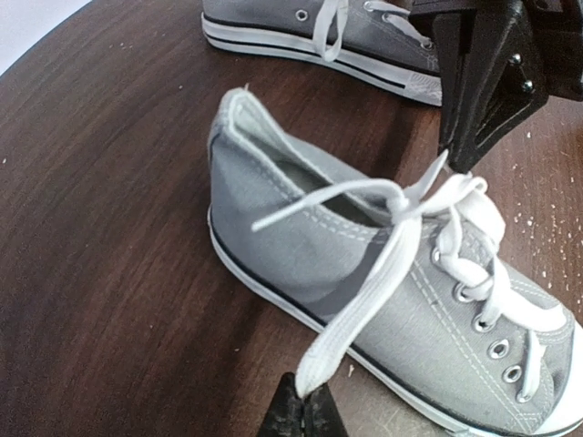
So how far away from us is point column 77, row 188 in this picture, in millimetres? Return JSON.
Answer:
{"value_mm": 157}
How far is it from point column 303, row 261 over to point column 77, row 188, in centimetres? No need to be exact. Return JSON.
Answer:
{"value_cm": 15}
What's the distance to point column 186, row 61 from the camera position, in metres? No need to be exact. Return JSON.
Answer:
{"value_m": 0.21}
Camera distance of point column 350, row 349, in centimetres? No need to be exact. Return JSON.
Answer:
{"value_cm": 13}
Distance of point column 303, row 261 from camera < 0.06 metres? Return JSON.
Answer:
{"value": false}
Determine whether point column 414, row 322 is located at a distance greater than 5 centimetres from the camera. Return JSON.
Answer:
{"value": true}
